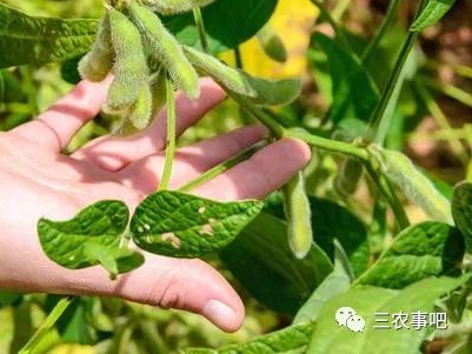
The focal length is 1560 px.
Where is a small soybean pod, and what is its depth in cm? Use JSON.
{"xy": [126, 64], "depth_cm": 58.6}
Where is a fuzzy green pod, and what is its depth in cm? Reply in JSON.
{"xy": [245, 81], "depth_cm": 64.4}
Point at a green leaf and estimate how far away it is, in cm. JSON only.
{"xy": [10, 29], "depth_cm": 68.7}
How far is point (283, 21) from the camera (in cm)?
91.6
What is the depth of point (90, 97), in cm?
75.1
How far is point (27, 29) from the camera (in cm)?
68.0
